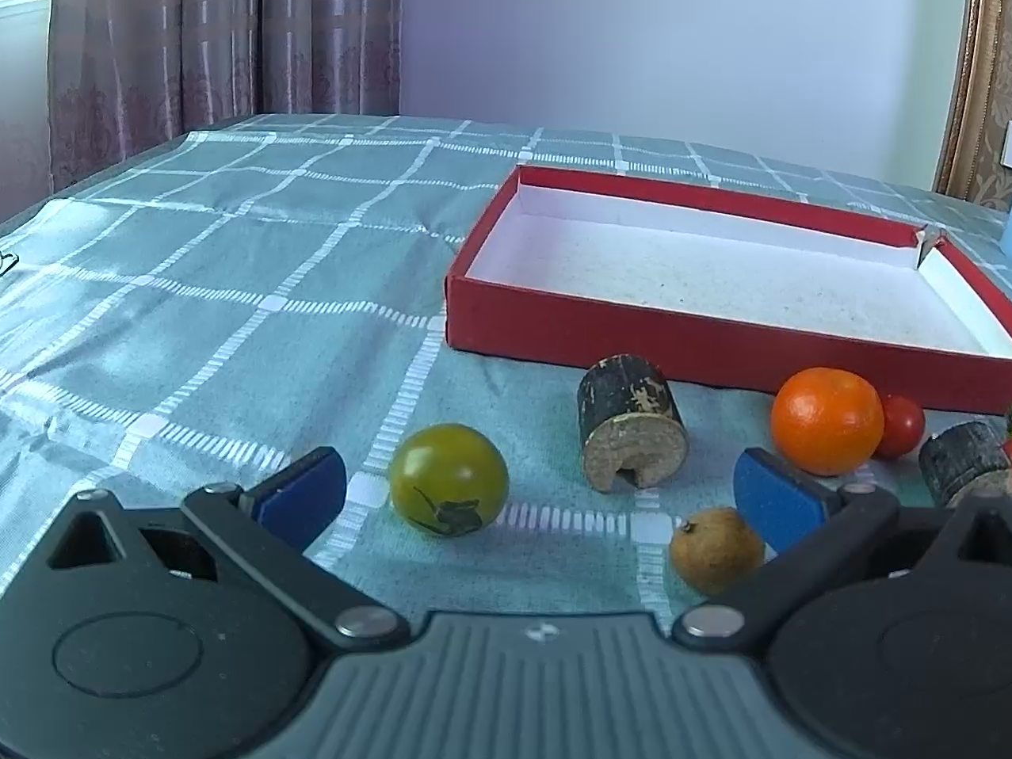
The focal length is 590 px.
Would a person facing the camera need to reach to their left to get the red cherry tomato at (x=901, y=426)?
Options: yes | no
yes
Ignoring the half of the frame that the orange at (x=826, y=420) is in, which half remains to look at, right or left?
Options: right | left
left
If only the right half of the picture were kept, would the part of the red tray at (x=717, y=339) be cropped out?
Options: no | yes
no
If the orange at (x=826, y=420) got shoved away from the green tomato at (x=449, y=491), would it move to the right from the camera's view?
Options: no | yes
yes
